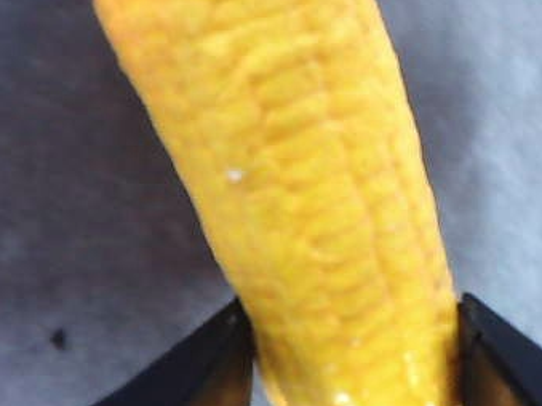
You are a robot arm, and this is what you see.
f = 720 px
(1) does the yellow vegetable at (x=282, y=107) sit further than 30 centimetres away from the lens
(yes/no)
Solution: no
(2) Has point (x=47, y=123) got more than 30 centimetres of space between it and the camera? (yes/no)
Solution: no
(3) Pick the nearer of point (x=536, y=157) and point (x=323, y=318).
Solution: point (x=323, y=318)
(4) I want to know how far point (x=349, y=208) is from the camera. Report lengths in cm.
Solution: 11.0
